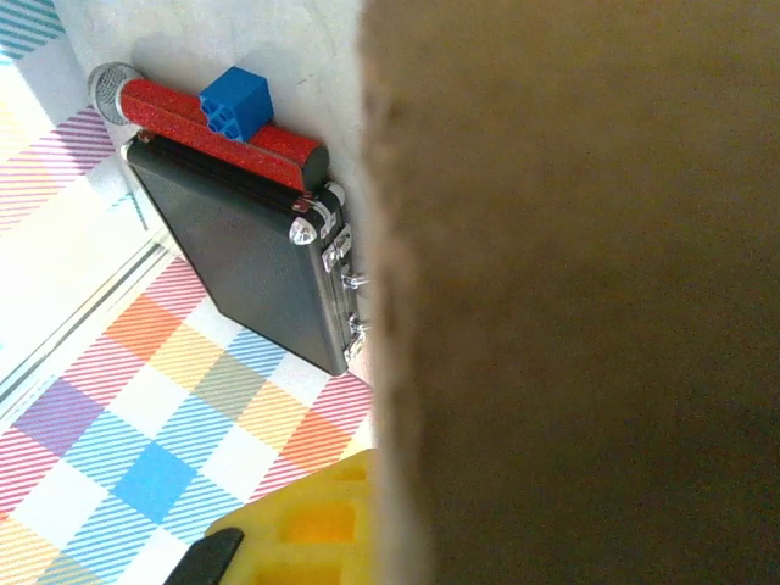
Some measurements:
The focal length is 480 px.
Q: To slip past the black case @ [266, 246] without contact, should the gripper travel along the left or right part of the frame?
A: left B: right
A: B
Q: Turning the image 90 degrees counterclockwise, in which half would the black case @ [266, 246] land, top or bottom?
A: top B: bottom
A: B
